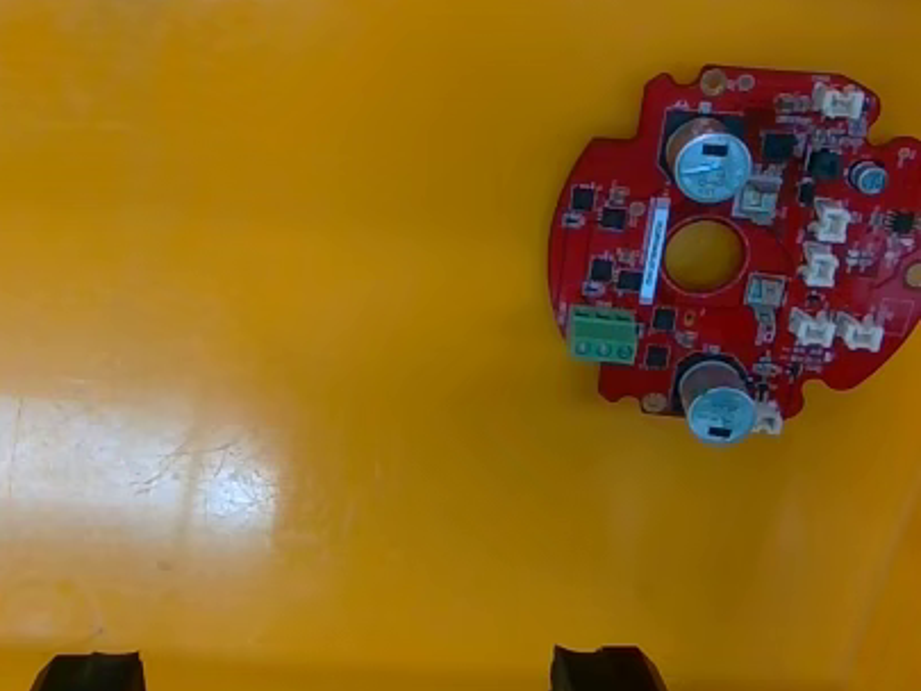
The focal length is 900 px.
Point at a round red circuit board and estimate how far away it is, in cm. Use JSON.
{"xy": [831, 242], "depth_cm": 20.9}
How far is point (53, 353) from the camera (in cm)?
23.7
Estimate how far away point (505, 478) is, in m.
0.252
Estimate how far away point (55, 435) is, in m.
0.247
